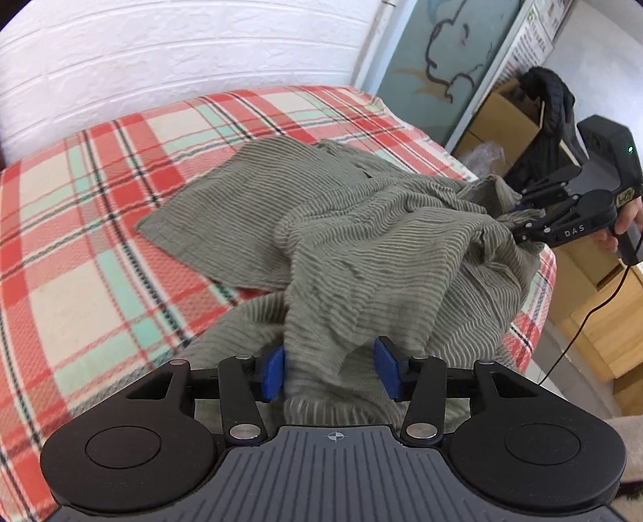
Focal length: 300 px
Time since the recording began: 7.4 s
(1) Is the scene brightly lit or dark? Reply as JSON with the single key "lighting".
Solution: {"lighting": "bright"}
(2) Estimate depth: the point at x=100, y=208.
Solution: 235 mm
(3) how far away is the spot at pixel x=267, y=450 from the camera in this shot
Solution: 55 mm
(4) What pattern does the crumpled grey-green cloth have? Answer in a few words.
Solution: Thin stripes
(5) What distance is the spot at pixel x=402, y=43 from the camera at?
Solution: 641 mm
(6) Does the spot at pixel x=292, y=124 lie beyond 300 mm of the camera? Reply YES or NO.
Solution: YES
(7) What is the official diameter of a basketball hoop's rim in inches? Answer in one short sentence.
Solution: A basketball hoop's rim is 18 inches in diameter.
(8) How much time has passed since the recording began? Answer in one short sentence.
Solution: 7.4 seconds have passed since the recording began.
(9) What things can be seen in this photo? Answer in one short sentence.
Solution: A crumpled cloth on a covered surface, black gripper parts, a hand holding a device, a wall and cardboard boxes are in view.
